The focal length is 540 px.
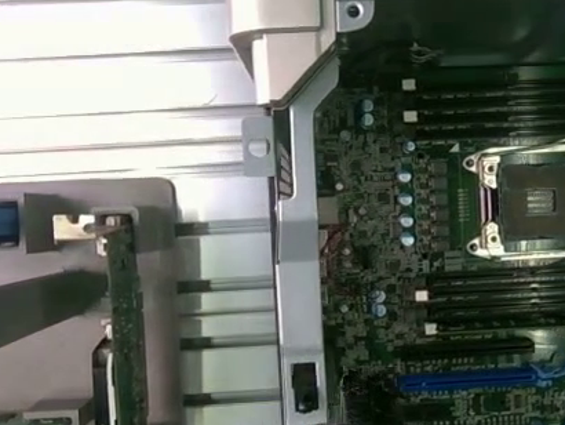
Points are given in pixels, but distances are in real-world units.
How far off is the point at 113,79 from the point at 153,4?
0.190 ft

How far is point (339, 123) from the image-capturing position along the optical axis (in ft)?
1.171

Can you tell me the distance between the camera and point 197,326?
385 mm

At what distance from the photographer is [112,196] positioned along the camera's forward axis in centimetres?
38.5

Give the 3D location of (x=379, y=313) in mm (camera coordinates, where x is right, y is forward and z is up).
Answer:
(63, 347, -66)

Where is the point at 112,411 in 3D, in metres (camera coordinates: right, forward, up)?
(-0.093, 0.306, -0.110)

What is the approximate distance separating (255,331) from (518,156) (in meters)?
0.215

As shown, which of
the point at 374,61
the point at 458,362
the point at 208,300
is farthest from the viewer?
the point at 208,300

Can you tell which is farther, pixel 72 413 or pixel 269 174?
pixel 72 413

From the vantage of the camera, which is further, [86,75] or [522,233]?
[86,75]

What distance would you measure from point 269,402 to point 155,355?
86mm

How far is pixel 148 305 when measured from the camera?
384 mm

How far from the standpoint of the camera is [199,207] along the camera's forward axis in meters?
0.384

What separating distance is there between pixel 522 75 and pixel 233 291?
244 mm

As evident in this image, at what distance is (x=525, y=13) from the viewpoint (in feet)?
0.782

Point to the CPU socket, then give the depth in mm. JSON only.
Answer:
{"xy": [543, 200], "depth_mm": 344}

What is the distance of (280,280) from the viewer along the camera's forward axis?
8.28 inches

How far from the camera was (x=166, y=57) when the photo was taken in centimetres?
38.6
